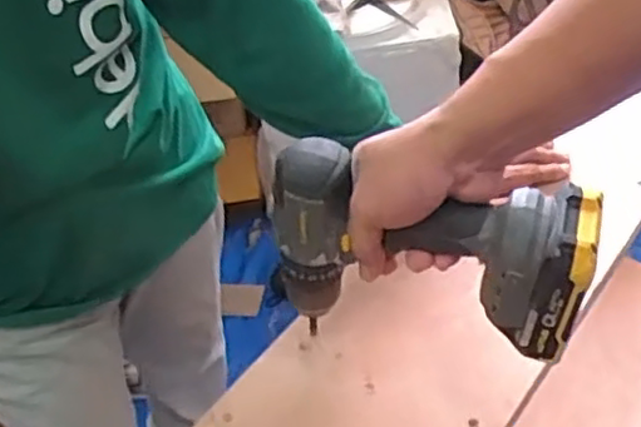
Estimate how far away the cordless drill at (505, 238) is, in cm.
53.8
